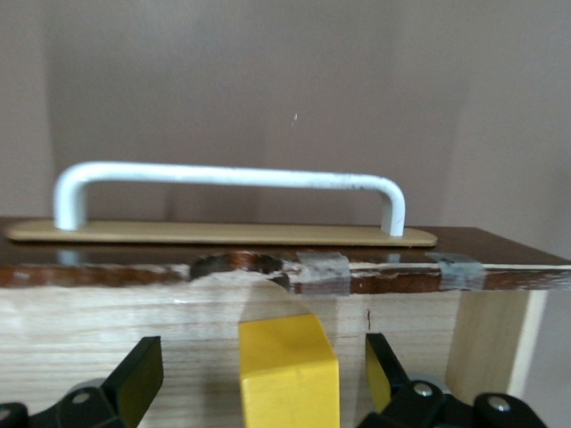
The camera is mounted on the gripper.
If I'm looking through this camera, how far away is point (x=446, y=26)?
Approximately 29.6 centimeters
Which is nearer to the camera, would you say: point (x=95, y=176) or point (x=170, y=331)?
Point (x=95, y=176)
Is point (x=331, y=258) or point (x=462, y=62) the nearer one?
Point (x=331, y=258)
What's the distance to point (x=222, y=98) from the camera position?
Approximately 28.5 centimeters
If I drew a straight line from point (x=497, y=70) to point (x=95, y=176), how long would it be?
Approximately 34.1 centimeters
